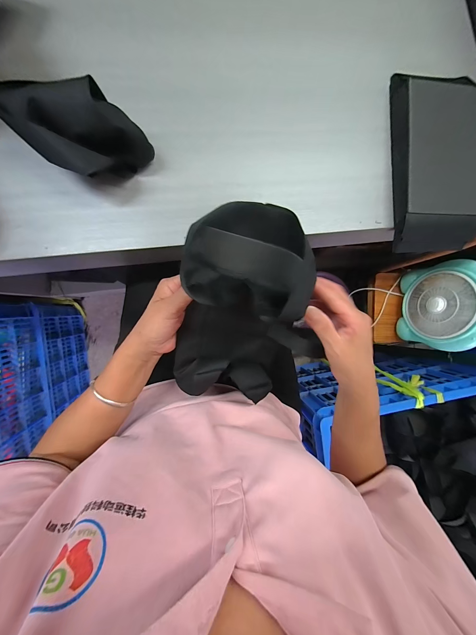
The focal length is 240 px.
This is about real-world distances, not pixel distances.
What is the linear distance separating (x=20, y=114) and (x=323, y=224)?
1.435 feet

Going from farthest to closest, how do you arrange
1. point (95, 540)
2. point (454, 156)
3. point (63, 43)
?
point (454, 156) > point (63, 43) > point (95, 540)

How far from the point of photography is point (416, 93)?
42.8 centimetres

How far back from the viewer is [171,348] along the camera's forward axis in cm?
33.1

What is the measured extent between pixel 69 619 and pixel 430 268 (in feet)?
2.98

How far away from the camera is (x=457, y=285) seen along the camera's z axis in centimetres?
62.6

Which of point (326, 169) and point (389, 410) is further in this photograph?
point (389, 410)

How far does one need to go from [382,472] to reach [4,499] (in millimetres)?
428

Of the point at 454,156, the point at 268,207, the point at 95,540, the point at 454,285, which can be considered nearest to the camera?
the point at 95,540

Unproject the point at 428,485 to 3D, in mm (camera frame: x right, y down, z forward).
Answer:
(544, 481, 692)

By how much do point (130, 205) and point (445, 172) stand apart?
57.6 centimetres

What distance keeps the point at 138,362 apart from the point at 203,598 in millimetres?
234

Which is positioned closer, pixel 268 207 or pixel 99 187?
pixel 268 207

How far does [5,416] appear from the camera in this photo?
630 mm

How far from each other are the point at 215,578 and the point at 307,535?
0.09 meters

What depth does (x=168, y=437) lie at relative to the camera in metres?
0.27

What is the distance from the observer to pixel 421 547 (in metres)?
0.23

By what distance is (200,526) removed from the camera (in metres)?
0.19

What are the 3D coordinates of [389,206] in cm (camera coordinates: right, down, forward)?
(27.6, -20.2, 44.1)

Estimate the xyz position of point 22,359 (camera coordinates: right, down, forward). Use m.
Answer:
(-0.624, 0.122, 0.703)

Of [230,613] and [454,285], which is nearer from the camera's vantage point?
[230,613]

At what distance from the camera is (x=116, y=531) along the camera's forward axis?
176 mm

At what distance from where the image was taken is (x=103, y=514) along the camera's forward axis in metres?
0.18
